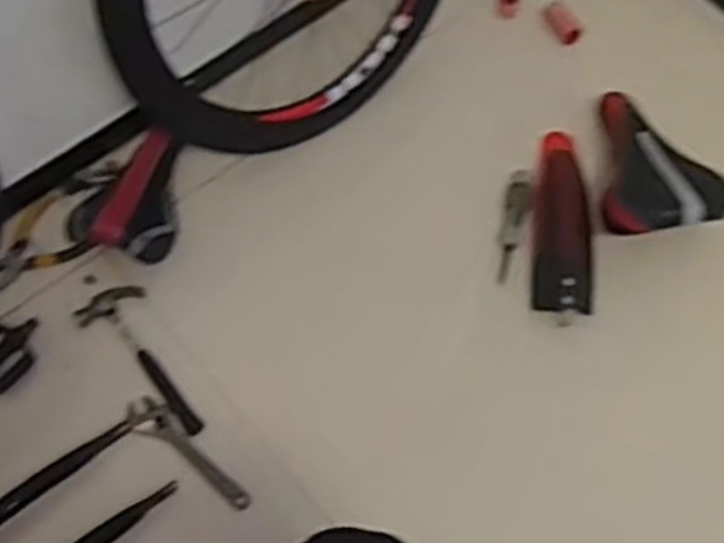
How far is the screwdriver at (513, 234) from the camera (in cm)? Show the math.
Edge pixels: (518, 170), (505, 282)
Real span parallel to the image plane ≈ 15.0 cm
Span in pixels = √((518 − 505)² + (282 − 170)²) = 113 px
Focal length ≈ 960 px
Depth = focal length × real span ÷ span in pixels = 960 × 15.0 ÷ 113 = 127.4 cm
